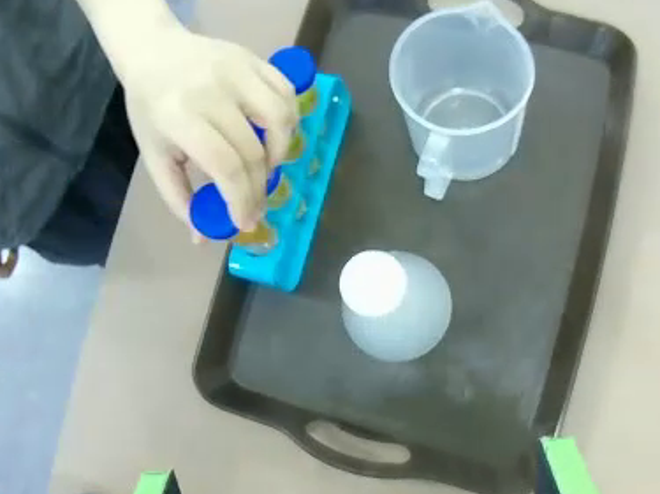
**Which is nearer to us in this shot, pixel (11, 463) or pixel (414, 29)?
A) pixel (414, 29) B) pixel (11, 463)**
A) pixel (414, 29)

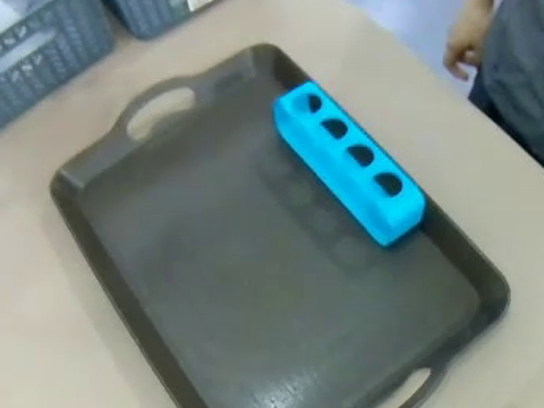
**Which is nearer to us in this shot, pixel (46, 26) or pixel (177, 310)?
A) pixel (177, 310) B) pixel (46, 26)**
A) pixel (177, 310)

